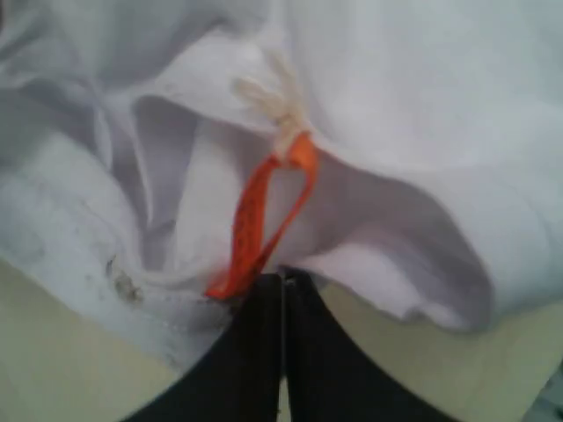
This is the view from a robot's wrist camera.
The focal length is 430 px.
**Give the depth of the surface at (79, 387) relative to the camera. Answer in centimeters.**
~32.6 centimeters

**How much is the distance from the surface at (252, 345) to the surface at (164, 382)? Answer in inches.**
~10.5 inches

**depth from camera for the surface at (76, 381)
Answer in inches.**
~12.6 inches

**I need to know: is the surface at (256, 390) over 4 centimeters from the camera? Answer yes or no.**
yes

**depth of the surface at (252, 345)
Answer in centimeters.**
~8.1 centimeters

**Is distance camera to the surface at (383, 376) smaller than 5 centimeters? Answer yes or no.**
no

